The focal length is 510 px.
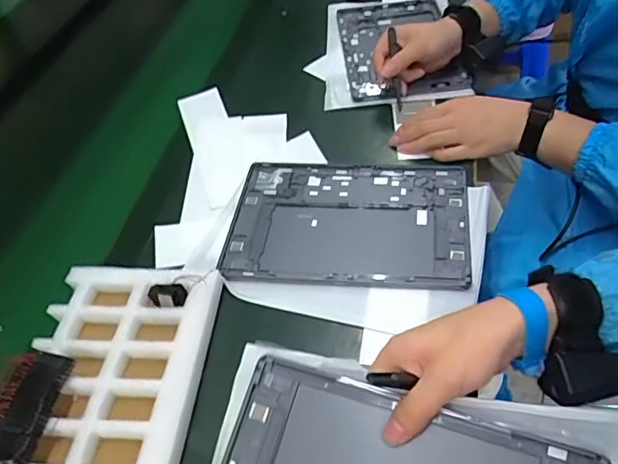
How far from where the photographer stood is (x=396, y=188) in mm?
580

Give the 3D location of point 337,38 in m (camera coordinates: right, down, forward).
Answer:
(0.044, -0.297, 0.786)

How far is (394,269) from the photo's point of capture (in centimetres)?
50.3

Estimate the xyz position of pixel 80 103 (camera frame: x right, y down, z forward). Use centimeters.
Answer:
(-76.2, -43.1, 179.8)

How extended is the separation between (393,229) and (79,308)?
313 millimetres

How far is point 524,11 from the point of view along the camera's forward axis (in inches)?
27.40

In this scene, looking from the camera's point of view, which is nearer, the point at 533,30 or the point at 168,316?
the point at 168,316

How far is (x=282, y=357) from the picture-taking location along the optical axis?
1.325 feet

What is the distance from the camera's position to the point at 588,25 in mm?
610

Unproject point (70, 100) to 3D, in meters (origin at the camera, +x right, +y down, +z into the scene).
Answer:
(-0.789, -0.439, 1.785)

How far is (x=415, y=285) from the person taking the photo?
1.608ft

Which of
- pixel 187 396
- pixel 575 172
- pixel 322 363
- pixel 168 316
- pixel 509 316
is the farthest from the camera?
pixel 575 172

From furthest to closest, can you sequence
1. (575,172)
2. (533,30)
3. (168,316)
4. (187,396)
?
1. (533,30)
2. (575,172)
3. (168,316)
4. (187,396)

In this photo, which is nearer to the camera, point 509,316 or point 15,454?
point 509,316

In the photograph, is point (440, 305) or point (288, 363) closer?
point (288, 363)

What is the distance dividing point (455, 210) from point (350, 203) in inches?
4.54

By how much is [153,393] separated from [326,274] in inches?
7.32

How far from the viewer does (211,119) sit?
68.7cm

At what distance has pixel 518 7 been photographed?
0.692 meters

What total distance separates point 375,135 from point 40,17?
51.85 inches

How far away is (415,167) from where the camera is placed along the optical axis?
59.4 cm

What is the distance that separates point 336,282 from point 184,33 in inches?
23.01

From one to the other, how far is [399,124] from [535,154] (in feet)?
0.560
